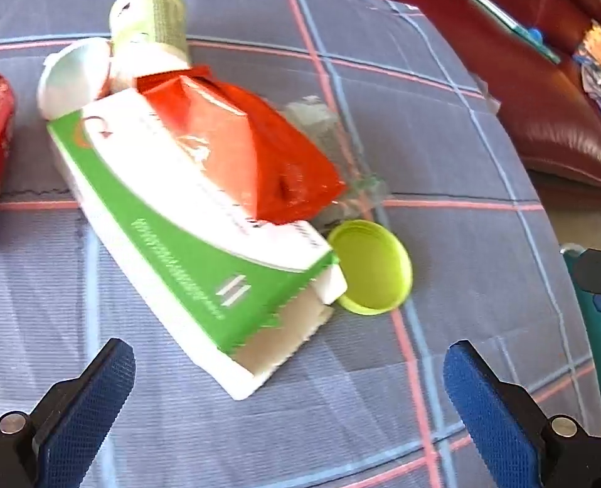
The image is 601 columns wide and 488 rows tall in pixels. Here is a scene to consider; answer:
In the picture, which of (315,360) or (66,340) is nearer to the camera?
(66,340)

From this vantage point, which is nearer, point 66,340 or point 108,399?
point 108,399

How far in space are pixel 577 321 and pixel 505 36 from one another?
80.4cm

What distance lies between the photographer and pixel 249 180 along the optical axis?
0.493 ft

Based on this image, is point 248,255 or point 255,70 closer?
point 248,255

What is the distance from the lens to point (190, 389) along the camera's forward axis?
0.527ft

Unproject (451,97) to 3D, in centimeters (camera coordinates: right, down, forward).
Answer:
(15.9, -15.2, 36.1)

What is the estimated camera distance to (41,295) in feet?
0.501

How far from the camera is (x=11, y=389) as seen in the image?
128mm

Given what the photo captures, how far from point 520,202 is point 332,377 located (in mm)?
254

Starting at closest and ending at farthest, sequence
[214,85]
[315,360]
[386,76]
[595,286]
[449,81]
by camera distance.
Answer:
[595,286], [214,85], [315,360], [386,76], [449,81]

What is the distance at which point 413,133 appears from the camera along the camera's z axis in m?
0.303

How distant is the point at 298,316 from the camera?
0.179m

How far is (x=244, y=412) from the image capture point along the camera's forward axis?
0.165m

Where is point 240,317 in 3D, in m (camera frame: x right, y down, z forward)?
(-0.024, 0.029, 0.151)

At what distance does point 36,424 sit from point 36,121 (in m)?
0.203

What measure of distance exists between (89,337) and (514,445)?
0.550 feet

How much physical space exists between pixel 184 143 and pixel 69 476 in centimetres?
15.2

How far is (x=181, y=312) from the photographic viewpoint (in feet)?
0.483

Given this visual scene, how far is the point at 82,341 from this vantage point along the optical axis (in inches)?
5.97

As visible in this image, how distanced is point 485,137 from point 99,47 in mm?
348

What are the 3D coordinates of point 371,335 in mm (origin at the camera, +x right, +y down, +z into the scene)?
(39, 50, 205)

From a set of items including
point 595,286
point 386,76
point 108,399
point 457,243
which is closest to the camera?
point 108,399
